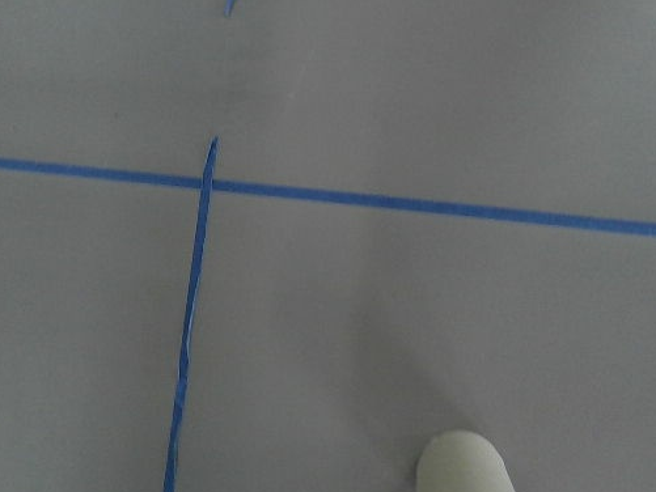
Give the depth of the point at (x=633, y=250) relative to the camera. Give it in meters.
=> The depth is 0.468 meters.
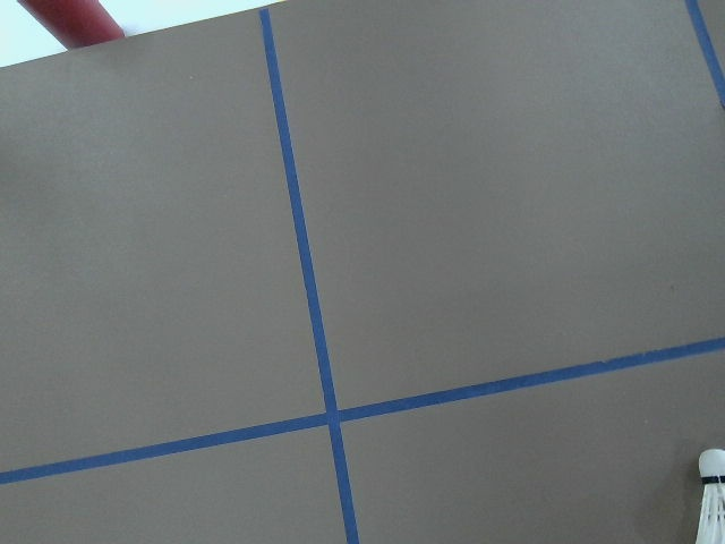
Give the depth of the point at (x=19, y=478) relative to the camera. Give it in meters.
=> The depth is 0.484 meters.
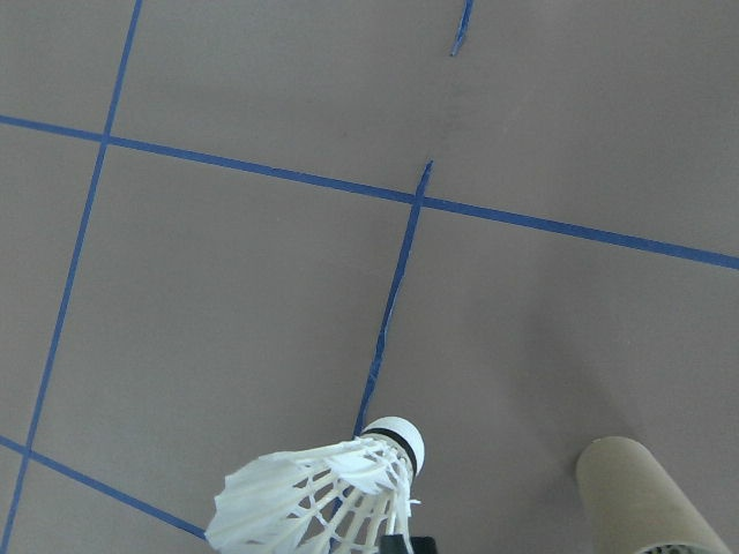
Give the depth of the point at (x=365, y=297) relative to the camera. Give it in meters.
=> The depth is 0.541 meters.
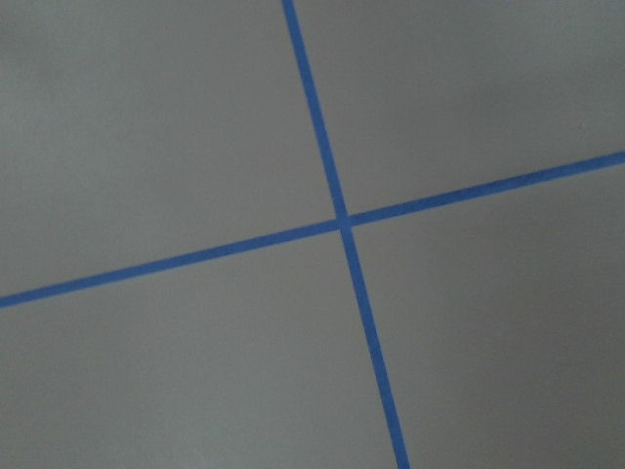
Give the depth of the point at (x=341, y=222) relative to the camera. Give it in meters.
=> The depth is 0.396 meters.
